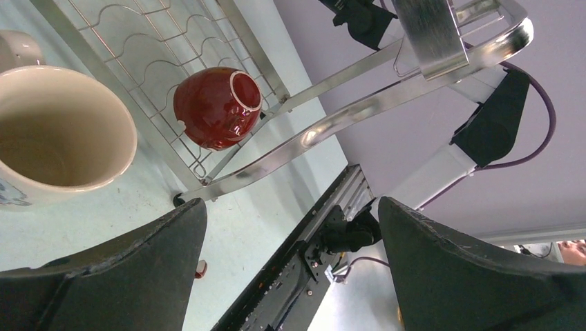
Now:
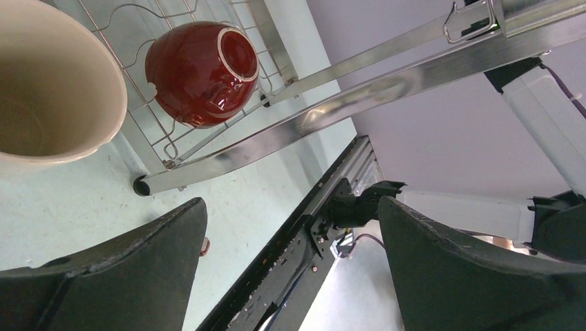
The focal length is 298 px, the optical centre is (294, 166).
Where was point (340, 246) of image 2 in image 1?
[335, 272]
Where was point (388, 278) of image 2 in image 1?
[387, 304]
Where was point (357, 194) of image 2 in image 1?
[350, 219]
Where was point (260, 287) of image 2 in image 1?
[256, 310]
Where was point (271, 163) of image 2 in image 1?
[264, 192]
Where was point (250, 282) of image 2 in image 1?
[247, 305]
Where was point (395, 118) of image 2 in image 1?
[383, 147]
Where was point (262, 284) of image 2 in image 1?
[258, 307]
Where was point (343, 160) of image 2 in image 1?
[335, 188]
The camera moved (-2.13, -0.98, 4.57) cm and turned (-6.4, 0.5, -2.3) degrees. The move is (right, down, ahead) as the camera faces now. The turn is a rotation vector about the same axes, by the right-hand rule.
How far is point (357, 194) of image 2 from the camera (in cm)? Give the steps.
Match in image 1: (350, 219)
Lens distortion: small
Without the rotation = (350, 219) rotated by (6.4, -0.5, 2.3) degrees = (345, 187)
Disparity in x = 345 - 357 = -12 px
Pixels from centre = 345 - 294 = 51 px
Depth = (focal length * move right - pixels from centre * move ahead) / disparity = (298 * (-2.13) - 51 * 4.57) / (-12) = (-634.74 - 233.07) / (-12) = -867.81 / (-12) = 72.3 cm
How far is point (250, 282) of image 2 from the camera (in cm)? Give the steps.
Match in image 1: (247, 305)
Lens distortion: small
Without the rotation = (247, 305) rotated by (6.4, -0.5, 2.3) degrees = (242, 265)
Disparity in y = 265 - 282 = -17 px
Pixels from centre = 265 - 166 = 99 px
Depth = (focal length * move down - pixels from centre * move ahead) / disparity = (298 * (-0.98) - 99 * 4.57) / (-17) = (-292.04 - 452.43) / (-17) = -744.47 / (-17) = 43.8 cm
